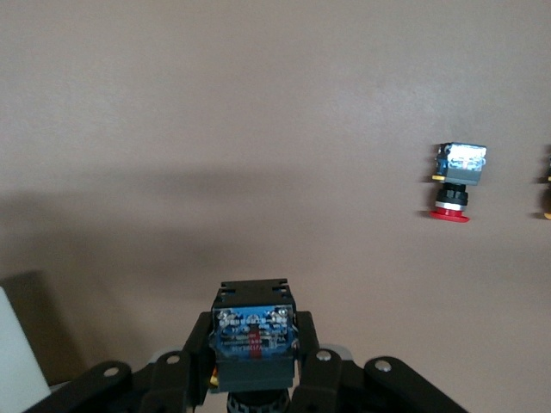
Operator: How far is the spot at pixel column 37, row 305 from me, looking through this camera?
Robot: 414 mm
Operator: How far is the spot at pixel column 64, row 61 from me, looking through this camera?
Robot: 355 mm
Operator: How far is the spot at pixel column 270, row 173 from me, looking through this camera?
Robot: 363 mm
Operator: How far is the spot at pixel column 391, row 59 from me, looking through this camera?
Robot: 332 mm
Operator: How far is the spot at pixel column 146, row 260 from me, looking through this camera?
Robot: 393 mm
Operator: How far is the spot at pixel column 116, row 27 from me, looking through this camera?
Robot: 345 mm
